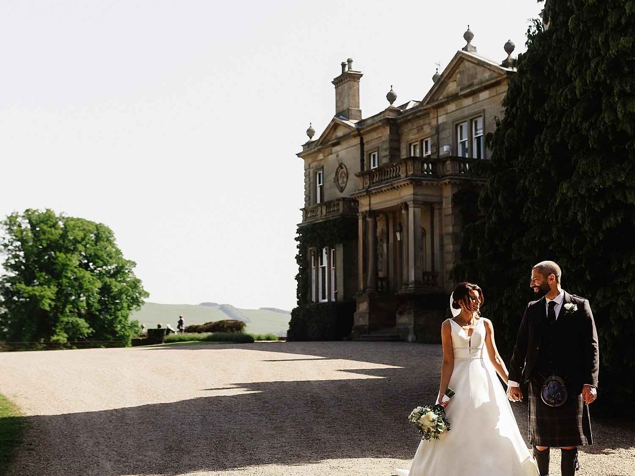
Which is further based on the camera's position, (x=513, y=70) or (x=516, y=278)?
(x=513, y=70)

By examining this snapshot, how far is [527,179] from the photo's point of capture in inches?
522

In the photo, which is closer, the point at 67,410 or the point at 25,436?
the point at 25,436

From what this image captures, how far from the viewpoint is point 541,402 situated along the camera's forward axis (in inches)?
280

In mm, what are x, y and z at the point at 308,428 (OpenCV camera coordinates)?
(-124, 2770, 11515)

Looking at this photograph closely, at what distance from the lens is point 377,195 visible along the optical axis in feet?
106

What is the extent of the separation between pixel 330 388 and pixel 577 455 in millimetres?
7161

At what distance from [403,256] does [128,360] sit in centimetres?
1306

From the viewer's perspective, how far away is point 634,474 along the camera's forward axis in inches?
345

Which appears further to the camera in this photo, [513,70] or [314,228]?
[314,228]

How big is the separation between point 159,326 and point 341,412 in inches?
1143

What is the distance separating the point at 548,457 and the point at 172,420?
22.3 feet

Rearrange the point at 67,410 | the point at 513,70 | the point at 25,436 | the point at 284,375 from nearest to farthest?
the point at 25,436
the point at 67,410
the point at 284,375
the point at 513,70

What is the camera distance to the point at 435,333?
29.1m

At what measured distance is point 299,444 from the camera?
1044 cm

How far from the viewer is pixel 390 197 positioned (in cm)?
3159

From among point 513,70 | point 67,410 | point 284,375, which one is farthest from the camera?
point 513,70

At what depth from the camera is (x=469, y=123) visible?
3158 cm

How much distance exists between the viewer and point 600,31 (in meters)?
12.5

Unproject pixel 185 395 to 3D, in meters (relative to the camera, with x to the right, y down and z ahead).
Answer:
(-2.49, 2.96, 14.97)

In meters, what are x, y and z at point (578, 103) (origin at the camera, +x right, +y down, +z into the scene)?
(4.12, -2.12, 12.63)

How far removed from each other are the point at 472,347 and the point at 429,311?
74.2 feet

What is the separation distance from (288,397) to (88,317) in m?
39.6
